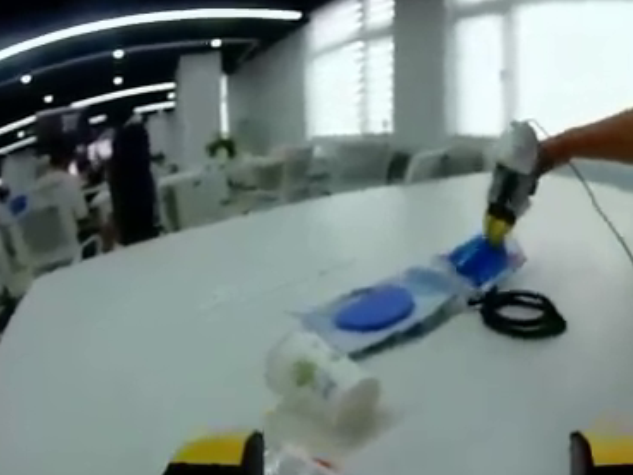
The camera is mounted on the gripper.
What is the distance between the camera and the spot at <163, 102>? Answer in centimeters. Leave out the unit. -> 569.4
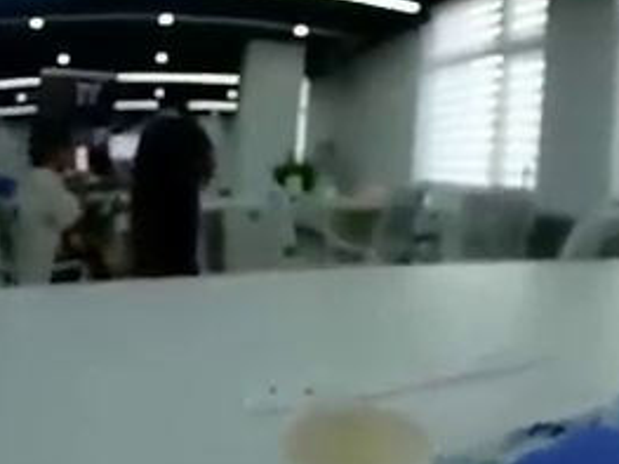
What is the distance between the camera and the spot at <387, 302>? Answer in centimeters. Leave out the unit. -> 78.4
